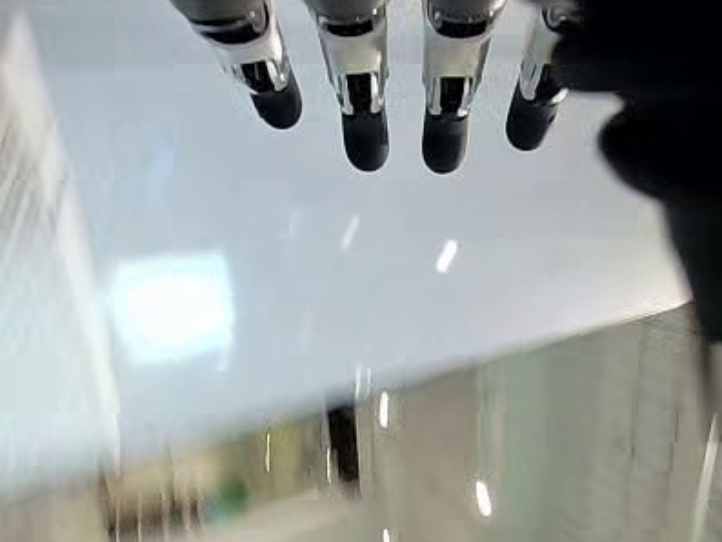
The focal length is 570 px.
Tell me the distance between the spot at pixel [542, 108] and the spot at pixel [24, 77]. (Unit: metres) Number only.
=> 0.392
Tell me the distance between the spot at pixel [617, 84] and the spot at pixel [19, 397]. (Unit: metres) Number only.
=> 0.545
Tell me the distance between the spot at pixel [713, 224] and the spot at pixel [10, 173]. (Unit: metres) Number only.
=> 0.476
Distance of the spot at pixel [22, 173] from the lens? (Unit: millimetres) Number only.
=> 438
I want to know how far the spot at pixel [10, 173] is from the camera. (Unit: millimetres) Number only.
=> 435
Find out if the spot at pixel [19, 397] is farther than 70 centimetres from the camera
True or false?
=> False
